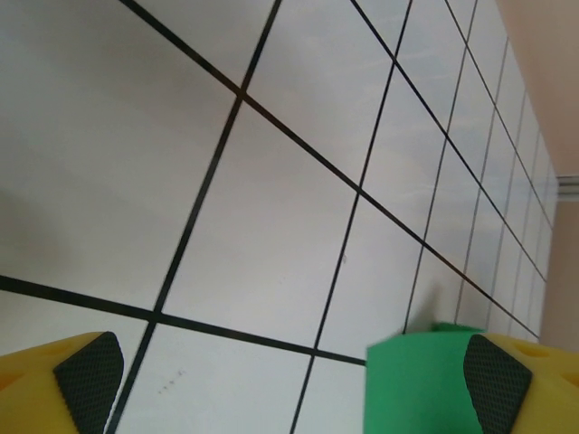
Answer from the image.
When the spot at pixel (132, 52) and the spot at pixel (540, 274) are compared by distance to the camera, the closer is the spot at pixel (132, 52).
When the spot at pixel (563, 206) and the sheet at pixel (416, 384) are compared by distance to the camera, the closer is the sheet at pixel (416, 384).
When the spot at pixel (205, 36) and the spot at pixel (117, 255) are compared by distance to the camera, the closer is the spot at pixel (117, 255).
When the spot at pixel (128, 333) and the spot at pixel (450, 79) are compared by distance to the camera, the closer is the spot at pixel (128, 333).
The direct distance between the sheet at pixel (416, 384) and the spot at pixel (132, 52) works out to 0.27 m.
